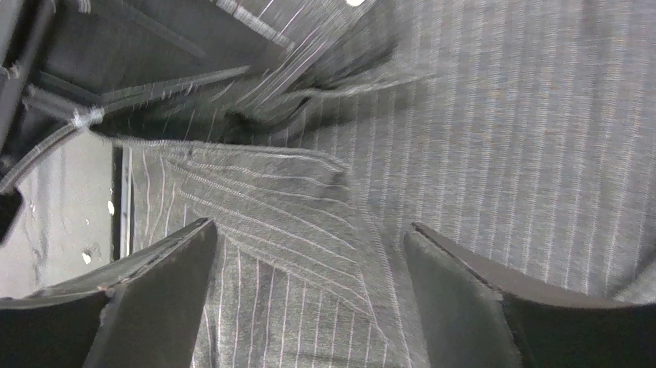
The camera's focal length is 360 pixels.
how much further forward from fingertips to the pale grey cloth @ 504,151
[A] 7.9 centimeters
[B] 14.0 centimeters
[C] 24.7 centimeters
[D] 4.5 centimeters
[A]
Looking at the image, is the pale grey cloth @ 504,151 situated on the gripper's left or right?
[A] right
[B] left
[A]
